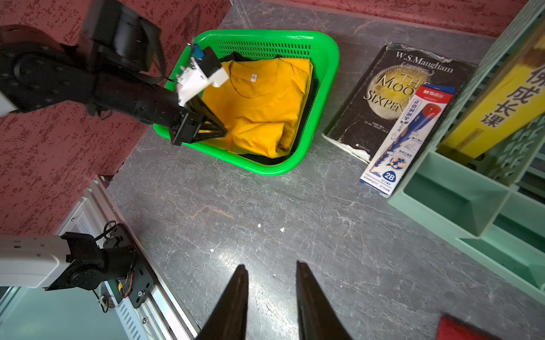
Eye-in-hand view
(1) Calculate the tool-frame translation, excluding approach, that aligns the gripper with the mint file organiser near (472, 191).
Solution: 26.6 centimetres right and 5.2 centimetres down
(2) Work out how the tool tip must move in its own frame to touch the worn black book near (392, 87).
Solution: 22.7 centimetres right, 5.2 centimetres up and 31.9 centimetres forward
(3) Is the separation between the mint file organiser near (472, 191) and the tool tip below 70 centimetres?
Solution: yes
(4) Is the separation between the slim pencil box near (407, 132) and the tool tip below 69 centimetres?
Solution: yes
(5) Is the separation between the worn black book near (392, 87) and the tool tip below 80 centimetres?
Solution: yes
